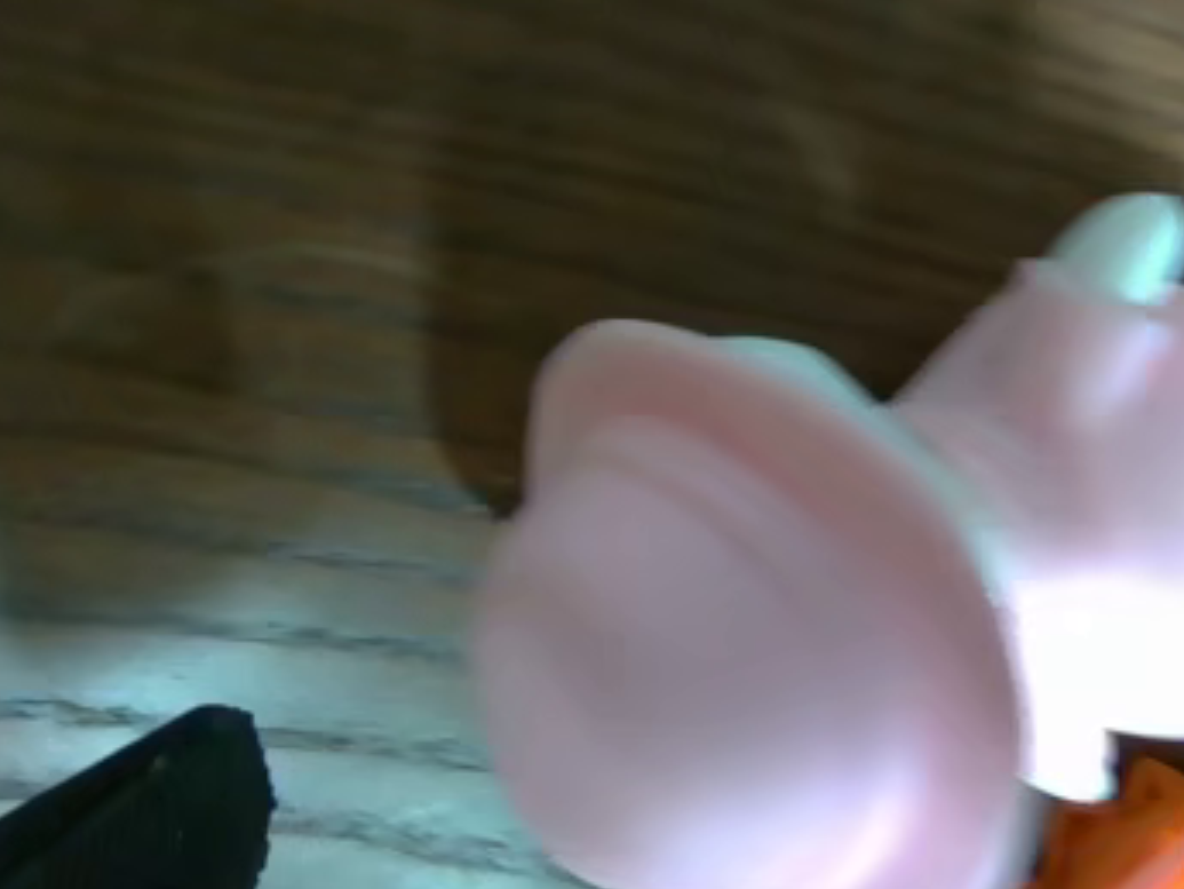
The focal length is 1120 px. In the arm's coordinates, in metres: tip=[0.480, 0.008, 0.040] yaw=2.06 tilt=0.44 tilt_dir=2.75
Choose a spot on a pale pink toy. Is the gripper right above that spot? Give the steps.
Pale pink toy: at (849, 602)
Where the gripper would land: (689, 751)
Offset right in the picture ≈ 0.012 m
Offset up in the picture ≈ 0.015 m
Picture right, in the arm's axes = (cos(yaw), sin(yaw)) = (cos(2.06), sin(2.06)) = (-0.470, 0.883)
Picture up, in the arm's axes = (-sin(yaw), cos(yaw)) = (-0.883, -0.470)
Move = offset right * picture right + offset up * picture up = 0.012 * (-0.470, 0.883) + 0.015 * (-0.883, -0.470) = (-0.019, 0.004) m
New position = tip + move = (0.480, 0.008) + (-0.019, 0.004) = (0.461, 0.012) m
Distance to move = sqrt((-0.019)^2 + 0.004^2) = 0.019 m
Lined up (within 0.02 m)? 0.019 < 0.02, so yes
